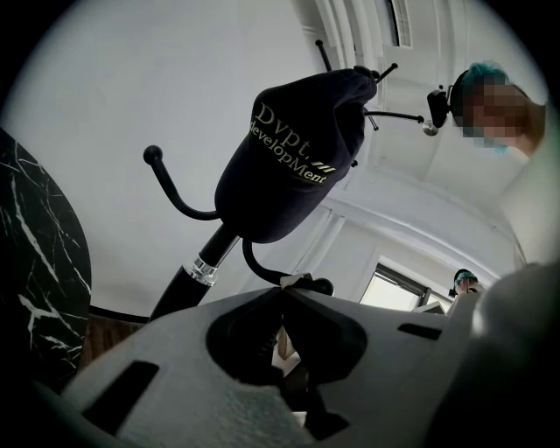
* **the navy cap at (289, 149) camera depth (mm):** 95
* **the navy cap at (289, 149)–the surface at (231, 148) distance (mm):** 772
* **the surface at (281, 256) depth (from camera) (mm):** 1519
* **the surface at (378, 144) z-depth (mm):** 1588
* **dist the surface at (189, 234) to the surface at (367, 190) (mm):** 2116
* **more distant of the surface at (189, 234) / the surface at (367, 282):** surface at (367, 282)
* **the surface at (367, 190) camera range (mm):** 1671
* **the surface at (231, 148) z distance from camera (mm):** 695
